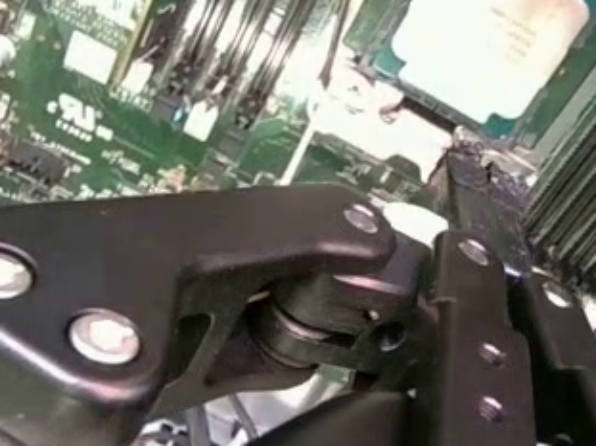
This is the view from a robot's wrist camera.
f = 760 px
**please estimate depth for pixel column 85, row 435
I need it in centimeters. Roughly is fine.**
7 centimeters

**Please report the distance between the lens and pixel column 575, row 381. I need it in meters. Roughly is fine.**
0.10 meters

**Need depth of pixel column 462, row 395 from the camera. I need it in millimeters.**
80 millimeters

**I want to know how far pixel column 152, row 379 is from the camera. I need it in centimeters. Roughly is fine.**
7 centimeters

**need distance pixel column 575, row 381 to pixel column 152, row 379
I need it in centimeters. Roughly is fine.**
6 centimeters

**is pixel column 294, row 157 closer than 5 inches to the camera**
no

